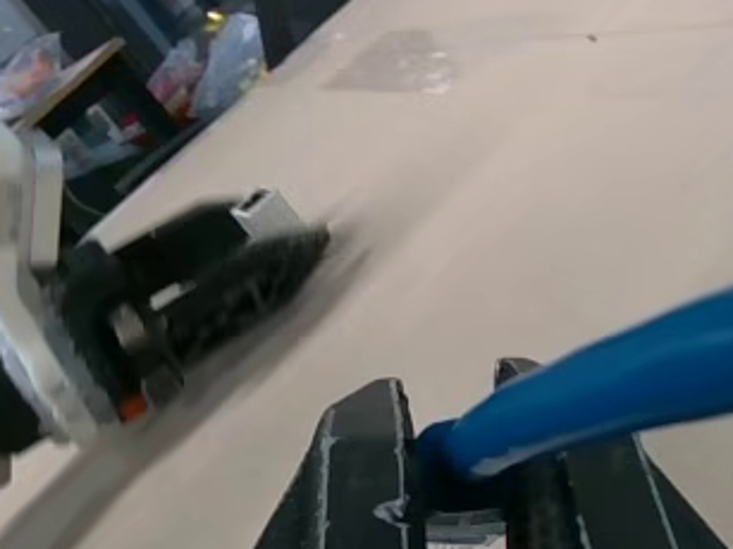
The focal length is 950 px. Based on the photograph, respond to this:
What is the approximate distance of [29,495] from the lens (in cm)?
36.7

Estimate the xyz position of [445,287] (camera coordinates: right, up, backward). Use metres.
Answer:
(0.024, -0.004, -0.290)

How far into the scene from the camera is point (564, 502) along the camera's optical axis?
7.1 centimetres

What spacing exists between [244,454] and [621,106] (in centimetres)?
16.5

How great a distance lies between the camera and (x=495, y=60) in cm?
41.5

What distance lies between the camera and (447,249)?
1.008ft

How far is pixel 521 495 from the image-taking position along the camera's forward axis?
7.6 cm

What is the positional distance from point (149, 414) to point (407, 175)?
0.136 meters

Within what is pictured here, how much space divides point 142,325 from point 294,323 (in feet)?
0.175

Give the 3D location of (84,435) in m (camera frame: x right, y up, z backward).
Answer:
(-0.096, -0.055, -0.318)

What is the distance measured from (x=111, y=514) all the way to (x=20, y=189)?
11.2 cm

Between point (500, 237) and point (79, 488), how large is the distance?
18.0 cm

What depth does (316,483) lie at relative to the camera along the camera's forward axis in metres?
0.075

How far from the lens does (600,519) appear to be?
6.9cm

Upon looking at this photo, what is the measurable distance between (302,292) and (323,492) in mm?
280

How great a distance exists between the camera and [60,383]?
1.012 feet

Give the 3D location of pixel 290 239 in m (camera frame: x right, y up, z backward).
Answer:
(-0.028, 0.013, -0.349)

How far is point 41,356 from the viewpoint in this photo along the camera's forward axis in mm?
304
